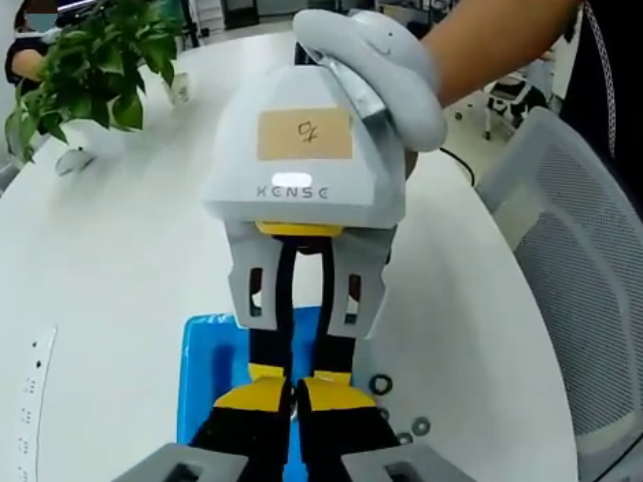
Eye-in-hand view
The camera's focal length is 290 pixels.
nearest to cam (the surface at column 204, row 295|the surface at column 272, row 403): the surface at column 272, row 403
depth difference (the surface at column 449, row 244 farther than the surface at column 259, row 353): 6 inches
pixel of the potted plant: column 96, row 70
